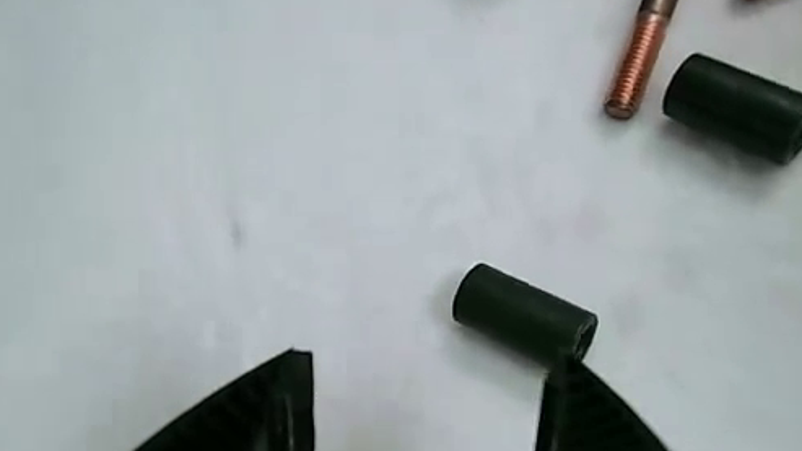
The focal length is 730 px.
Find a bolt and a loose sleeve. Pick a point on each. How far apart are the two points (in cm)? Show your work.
Bolt: pixel (664, 0), depth ≈ 20.7 cm
Loose sleeve: pixel (526, 315), depth ≈ 18.3 cm
Gap in the image plane ≈ 9.8 cm
Depth gap = 20.7 − 18.3 = 2.4 cm
Total distance = √(gap in the image plane² + depth gap²) = √(9.8² + 2.4²) = 10.1 cm
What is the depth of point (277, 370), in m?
0.122
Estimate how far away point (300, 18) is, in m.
0.266
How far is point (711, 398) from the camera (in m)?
0.175
